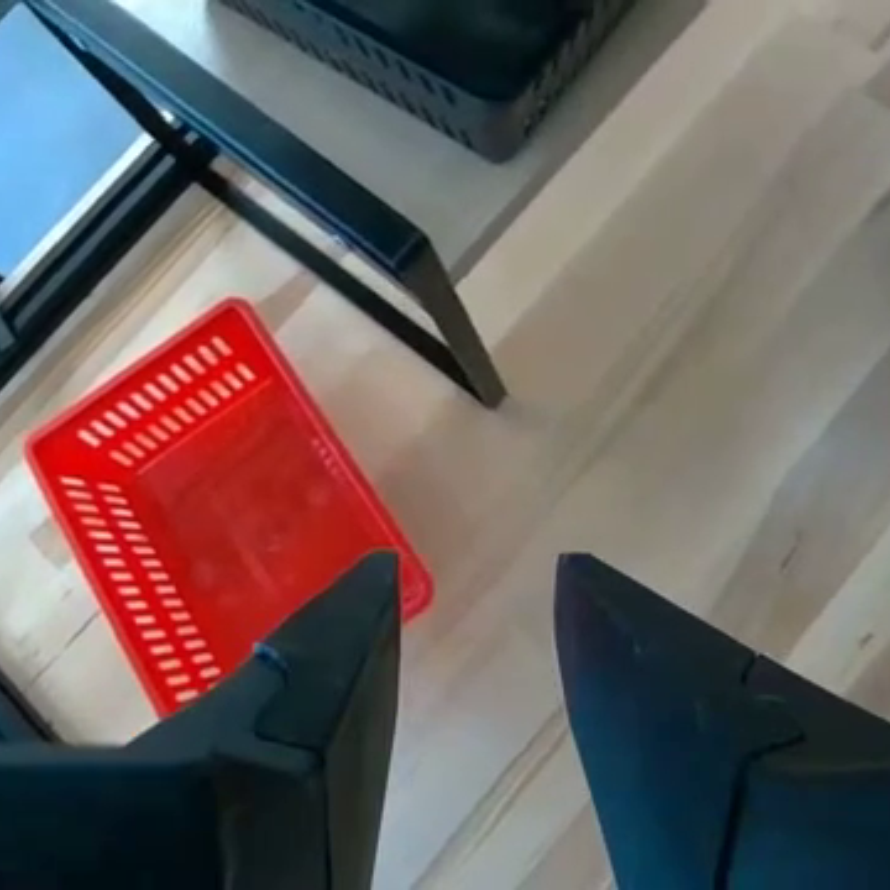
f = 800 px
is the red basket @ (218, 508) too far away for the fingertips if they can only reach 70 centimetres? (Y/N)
N
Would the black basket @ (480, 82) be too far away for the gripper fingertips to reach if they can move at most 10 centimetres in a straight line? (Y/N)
Y
